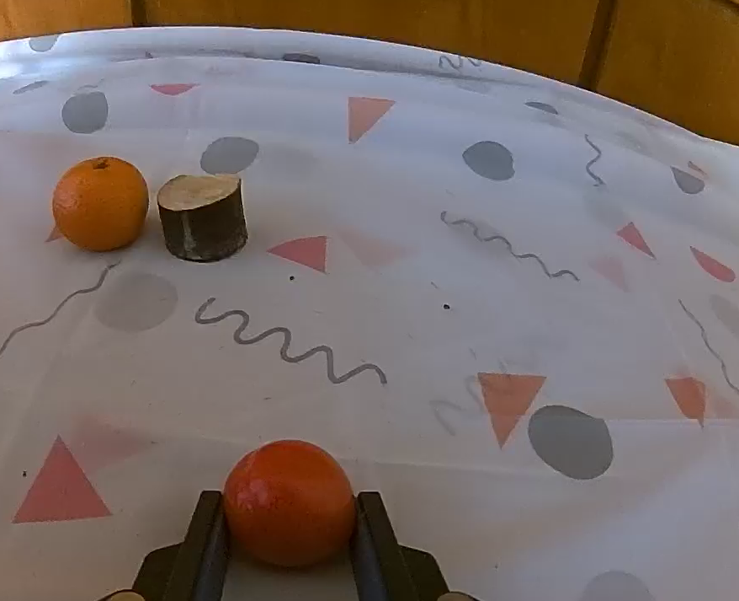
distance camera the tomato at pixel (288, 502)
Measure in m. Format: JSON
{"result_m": 0.099}

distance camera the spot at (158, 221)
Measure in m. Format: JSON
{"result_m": 0.204}

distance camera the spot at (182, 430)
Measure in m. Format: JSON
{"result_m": 0.131}

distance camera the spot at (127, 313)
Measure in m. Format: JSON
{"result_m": 0.162}

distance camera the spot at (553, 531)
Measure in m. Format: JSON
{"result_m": 0.126}

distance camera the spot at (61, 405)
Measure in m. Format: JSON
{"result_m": 0.129}

